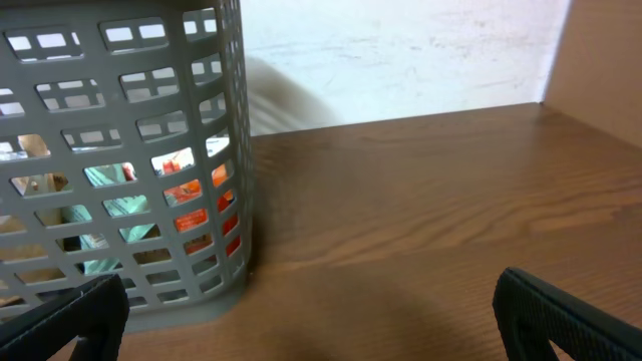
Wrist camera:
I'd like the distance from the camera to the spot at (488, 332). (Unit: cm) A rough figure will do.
Around 26 centimeters.

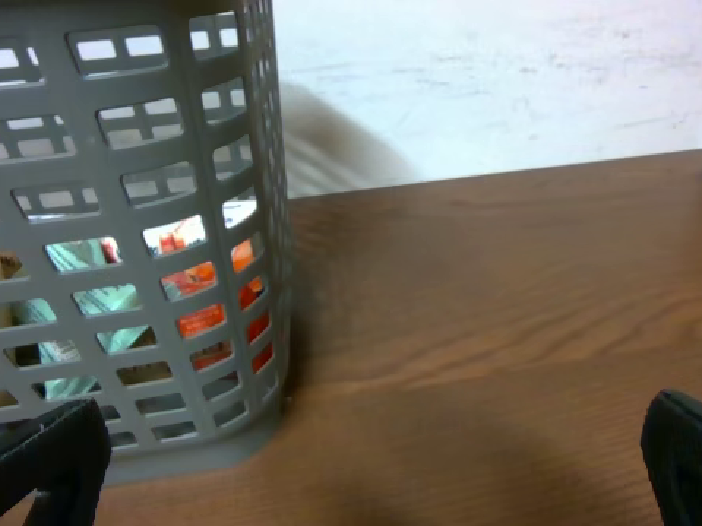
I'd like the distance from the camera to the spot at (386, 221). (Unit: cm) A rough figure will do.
Around 55 centimeters.

